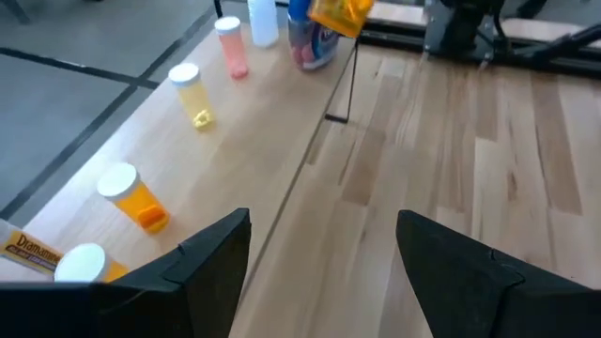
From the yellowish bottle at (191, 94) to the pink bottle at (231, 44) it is 8.5 cm.
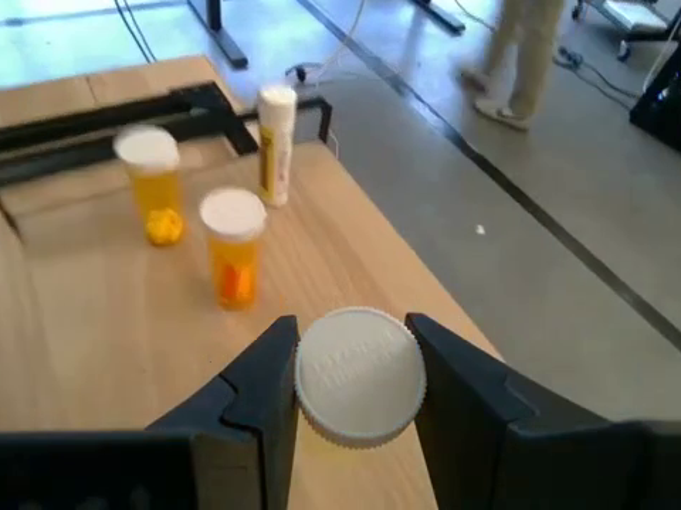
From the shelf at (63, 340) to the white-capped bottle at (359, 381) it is 17.8 cm.
